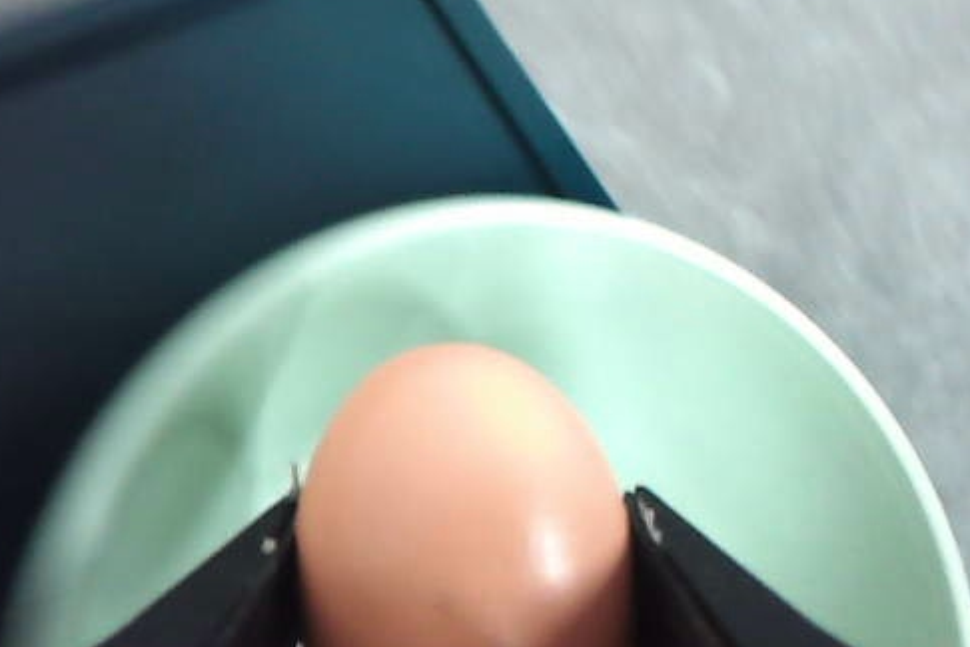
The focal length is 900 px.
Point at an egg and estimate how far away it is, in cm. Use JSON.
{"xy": [464, 552], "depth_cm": 10.1}
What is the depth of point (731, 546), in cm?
18.3
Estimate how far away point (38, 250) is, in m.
0.189
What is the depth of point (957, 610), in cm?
15.5
